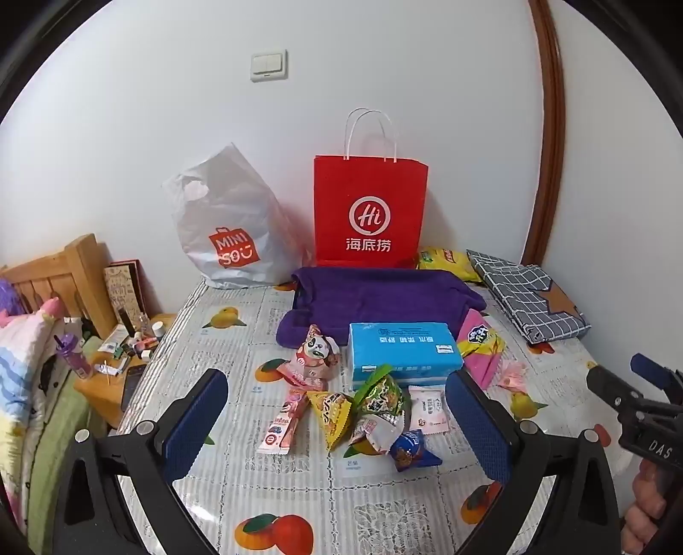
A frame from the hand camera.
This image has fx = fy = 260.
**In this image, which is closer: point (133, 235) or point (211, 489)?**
Point (211, 489) is nearer.

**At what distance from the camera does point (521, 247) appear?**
It's 27.3 inches away.

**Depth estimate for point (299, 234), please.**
Somewhere near 25.7 inches.

